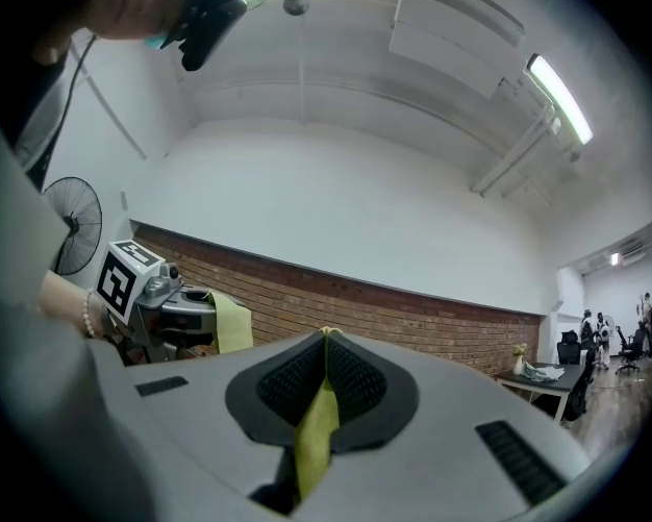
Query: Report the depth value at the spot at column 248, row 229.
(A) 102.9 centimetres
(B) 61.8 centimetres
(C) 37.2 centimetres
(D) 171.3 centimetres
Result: (A) 102.9 centimetres
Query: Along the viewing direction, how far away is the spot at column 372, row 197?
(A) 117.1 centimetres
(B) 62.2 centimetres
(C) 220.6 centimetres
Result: (A) 117.1 centimetres
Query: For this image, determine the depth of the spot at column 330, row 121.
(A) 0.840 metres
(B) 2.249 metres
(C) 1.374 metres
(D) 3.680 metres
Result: (C) 1.374 metres
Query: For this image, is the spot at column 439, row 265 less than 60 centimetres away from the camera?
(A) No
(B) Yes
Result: (A) No
